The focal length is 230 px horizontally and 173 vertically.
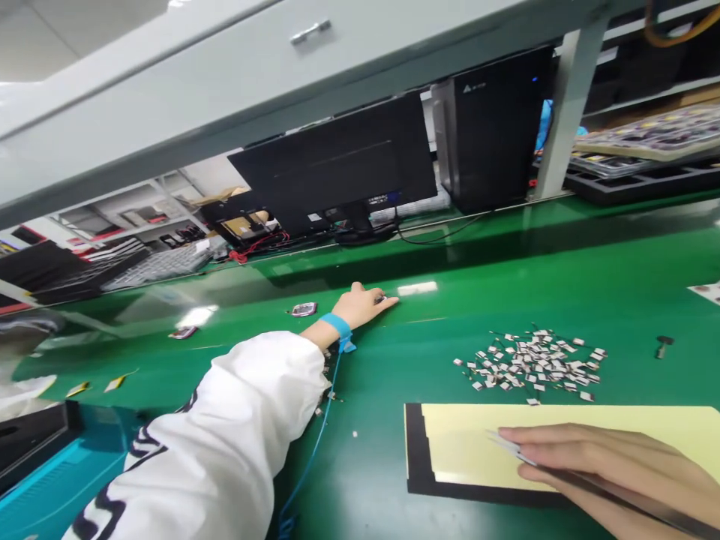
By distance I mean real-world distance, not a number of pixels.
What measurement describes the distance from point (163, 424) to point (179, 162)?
1.858ft

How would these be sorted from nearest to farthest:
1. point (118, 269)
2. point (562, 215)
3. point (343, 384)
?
point (343, 384), point (562, 215), point (118, 269)

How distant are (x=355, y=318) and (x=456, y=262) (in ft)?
2.07

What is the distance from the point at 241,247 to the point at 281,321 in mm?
365

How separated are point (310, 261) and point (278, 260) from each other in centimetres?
10.8

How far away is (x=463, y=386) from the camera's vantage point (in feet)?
0.85

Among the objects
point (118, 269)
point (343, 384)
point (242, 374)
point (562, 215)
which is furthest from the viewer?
point (118, 269)

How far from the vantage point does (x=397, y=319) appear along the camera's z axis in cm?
37.7

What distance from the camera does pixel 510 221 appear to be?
2.001ft

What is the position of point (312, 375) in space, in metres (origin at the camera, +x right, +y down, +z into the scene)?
(-0.051, 0.149, 0.246)

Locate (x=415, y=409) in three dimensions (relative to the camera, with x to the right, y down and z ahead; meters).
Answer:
(0.062, 0.208, 0.253)

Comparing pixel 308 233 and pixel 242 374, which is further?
pixel 308 233

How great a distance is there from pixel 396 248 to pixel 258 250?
0.46 metres

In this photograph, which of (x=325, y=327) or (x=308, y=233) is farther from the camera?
(x=308, y=233)

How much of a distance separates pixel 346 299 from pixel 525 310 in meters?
0.26

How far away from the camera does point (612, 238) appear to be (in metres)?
0.61

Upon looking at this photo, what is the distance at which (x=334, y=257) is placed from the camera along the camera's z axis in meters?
0.81

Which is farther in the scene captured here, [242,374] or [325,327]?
[325,327]

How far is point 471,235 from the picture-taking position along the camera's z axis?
59.1 centimetres

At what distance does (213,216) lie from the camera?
2.375 feet

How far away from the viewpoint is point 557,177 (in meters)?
0.53

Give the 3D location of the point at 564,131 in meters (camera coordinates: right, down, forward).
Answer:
(0.399, -0.358, 0.452)

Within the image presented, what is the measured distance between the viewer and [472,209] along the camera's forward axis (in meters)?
0.60
